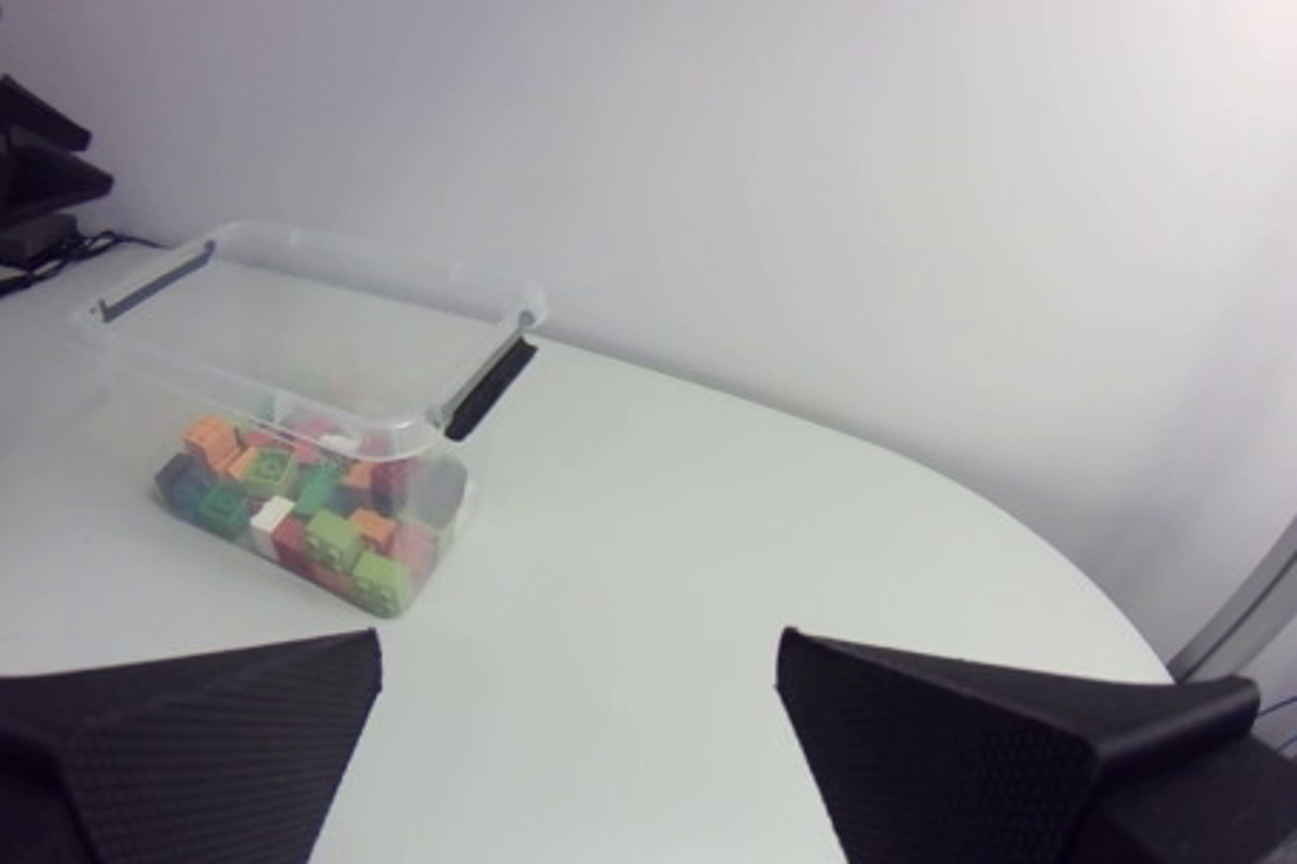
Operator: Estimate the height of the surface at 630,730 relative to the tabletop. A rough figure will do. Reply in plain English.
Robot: The surface at 630,730 is 0 inches above the tabletop.
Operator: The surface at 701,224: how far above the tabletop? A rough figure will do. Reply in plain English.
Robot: Measured up from the tabletop, the surface at 701,224 is at 7 inches.
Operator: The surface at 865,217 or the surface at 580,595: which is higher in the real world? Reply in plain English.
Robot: Of the surface at 865,217 and the surface at 580,595, the surface at 865,217 is higher.
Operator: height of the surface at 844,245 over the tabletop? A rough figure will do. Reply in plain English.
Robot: Relative to the tabletop, the height of the surface at 844,245 is 8 inches.
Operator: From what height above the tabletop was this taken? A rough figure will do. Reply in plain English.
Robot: The camera is 14 inches above the tabletop.
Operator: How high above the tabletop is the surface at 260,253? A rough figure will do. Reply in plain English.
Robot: Relative to the tabletop, the height of the surface at 260,253 is 6 inches.
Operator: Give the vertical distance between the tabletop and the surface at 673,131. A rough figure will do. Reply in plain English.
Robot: The surface at 673,131 is 10 inches above the tabletop.
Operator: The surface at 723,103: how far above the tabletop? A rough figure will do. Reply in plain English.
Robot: The surface at 723,103 is 12 inches above the tabletop.
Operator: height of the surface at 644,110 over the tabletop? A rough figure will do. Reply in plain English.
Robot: Relative to the tabletop, the height of the surface at 644,110 is 11 inches.
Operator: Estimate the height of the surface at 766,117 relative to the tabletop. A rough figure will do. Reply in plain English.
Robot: Relative to the tabletop, the height of the surface at 766,117 is 11 inches.
